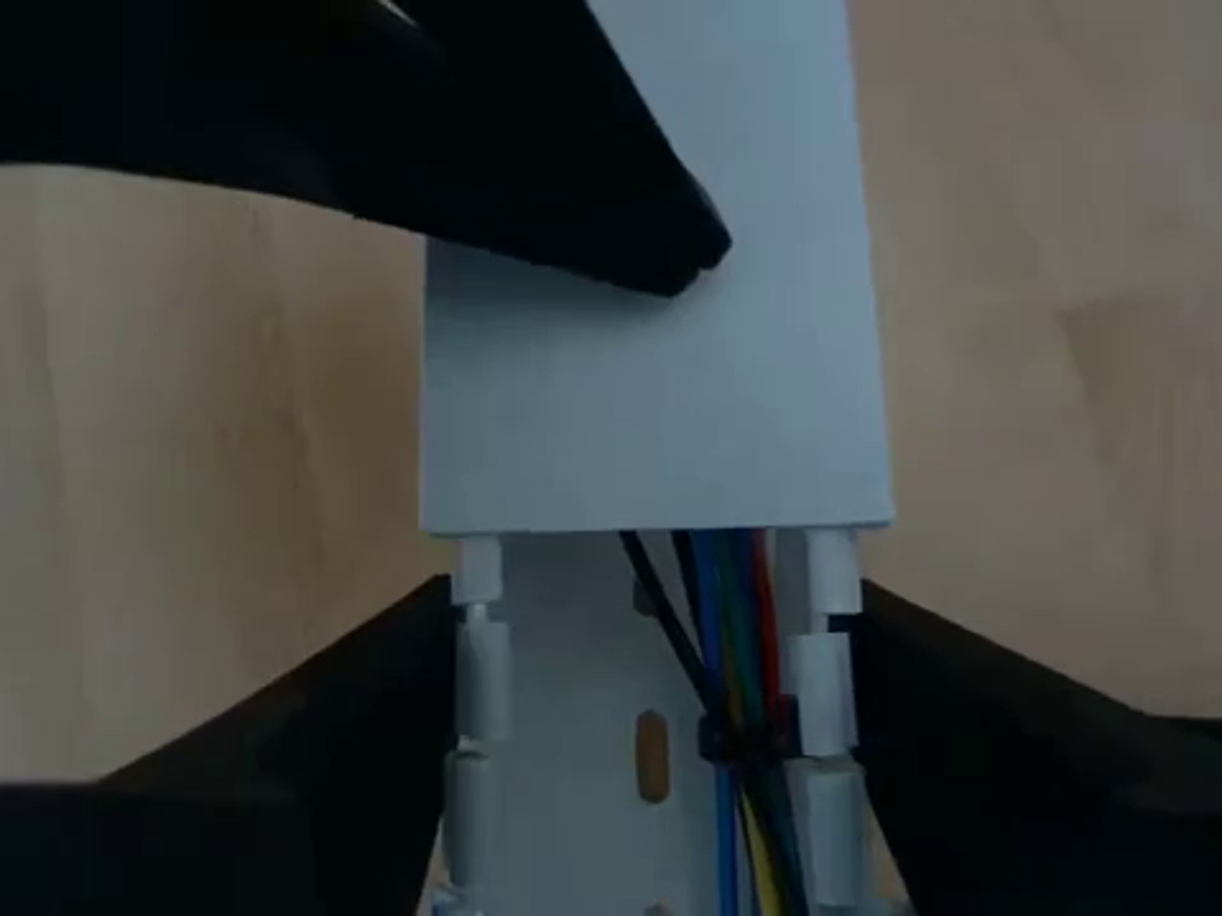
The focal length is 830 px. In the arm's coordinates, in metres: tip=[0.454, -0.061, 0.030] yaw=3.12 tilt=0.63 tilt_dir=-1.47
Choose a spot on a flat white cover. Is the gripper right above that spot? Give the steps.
Flat white cover: pixel (649, 332)
Going straight down, the gripper lands at: (655, 630)
Gap right in the picture ≈ 0.000 m
Gap up in the picture ≈ 0.027 m
Picture right, in the arm's axes = (cos(yaw), sin(yaw)) = (cos(3.12), sin(3.12)) = (-1.000, 0.022)
Picture up, in the arm's axes = (-sin(yaw), cos(yaw)) = (-0.022, -1.000)
Move = gap right × picture right + gap up × picture up = 0.000 × (-1.000, 0.022) + 0.027 × (-0.022, -1.000) = (-0.001, -0.027) m
Target = tip + move = (0.454, -0.061) + (-0.001, -0.027) = (0.453, -0.088) m
Length of the move = √((-0.001)² + (-0.027)²) = 0.027 m
Lined up (within 0.02 m)? 0.027 ≥ 0.02, so no
